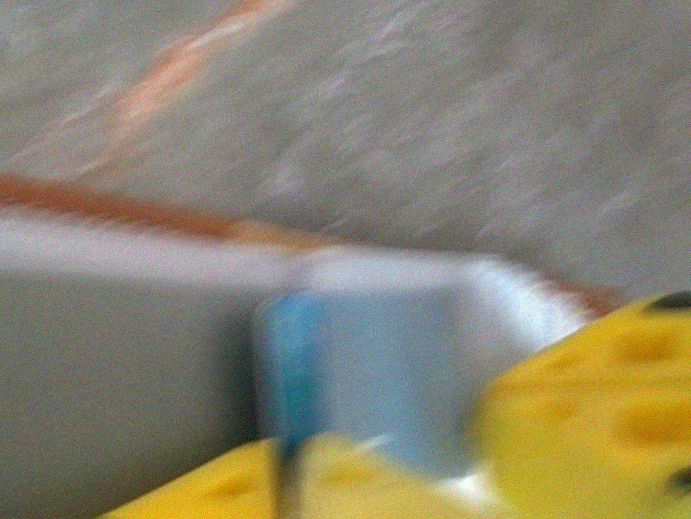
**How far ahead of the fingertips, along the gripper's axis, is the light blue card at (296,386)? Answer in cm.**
0.6cm.

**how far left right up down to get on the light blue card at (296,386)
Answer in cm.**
Left by 0.1cm; up by 1.0cm.

